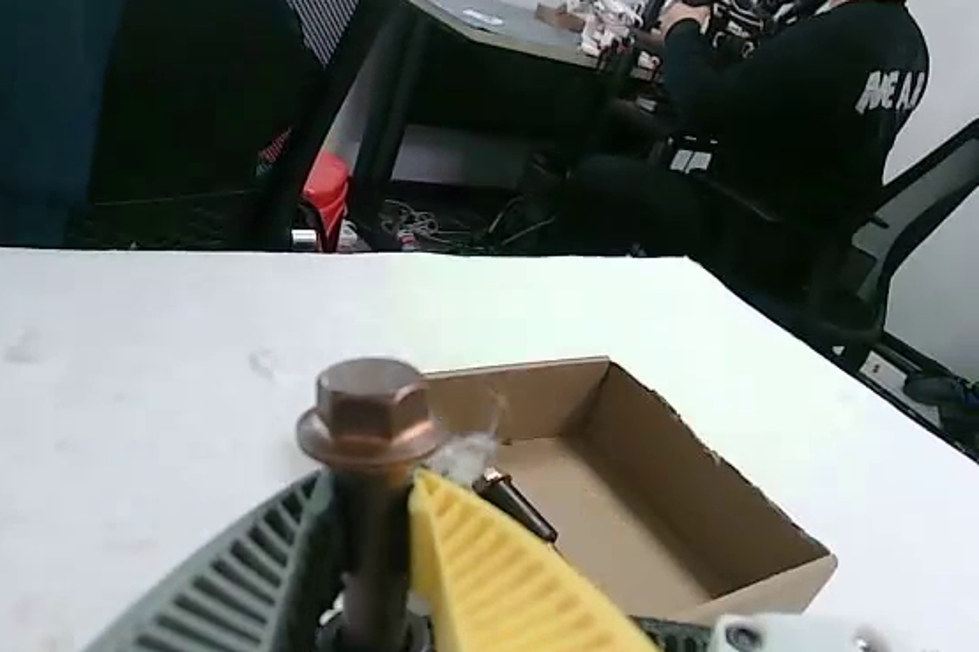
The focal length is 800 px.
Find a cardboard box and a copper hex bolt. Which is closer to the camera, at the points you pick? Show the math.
Cardboard box: at (658, 520), depth ≈ 41.3 cm
Copper hex bolt: at (368, 428), depth ≈ 11.8 cm
Comparison: 11.8 < 41.3
Closer to the camera: copper hex bolt
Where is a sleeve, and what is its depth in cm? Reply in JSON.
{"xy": [780, 80], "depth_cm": 147.2}
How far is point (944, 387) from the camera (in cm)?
234.1
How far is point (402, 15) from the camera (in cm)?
231.5
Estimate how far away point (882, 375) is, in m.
2.484
